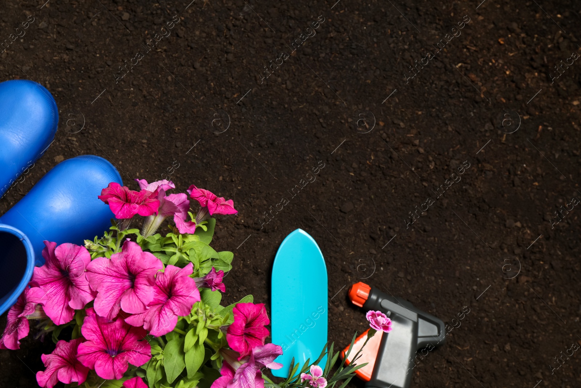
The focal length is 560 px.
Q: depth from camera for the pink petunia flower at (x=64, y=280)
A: Approximately 59.1 cm.
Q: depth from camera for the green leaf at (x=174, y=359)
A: Approximately 62.7 cm.
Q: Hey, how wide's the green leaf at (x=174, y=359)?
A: Approximately 2.4 cm.
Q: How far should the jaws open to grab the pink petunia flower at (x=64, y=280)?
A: About 8.2 cm, judging by the image.
